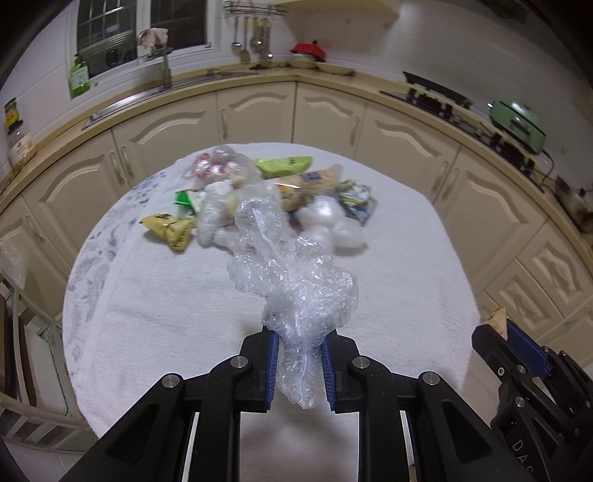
- If I'm looking through this camera, how far away is the spot at pixel column 328, row 131? Use a full sentence.
- The distance between the lens and the spot at pixel column 328, row 131 is 970 mm.
- If I'm looking through this camera, how far away is the spot at pixel column 245, row 407? Use a full sentence.
- The spot at pixel column 245, row 407 has a depth from the camera of 64 mm.
- What's the range from the camera to the spot at pixel column 262, row 137? Use a full sentence.
- Looking through the camera, the spot at pixel column 262, row 137 is about 1037 mm away.
- Compared to the spot at pixel column 481, row 148, how much farther from the lens is the spot at pixel column 424, row 96? Use a full sentence.
- The spot at pixel column 424, row 96 is more remote from the camera than the spot at pixel column 481, row 148 by 163 mm.
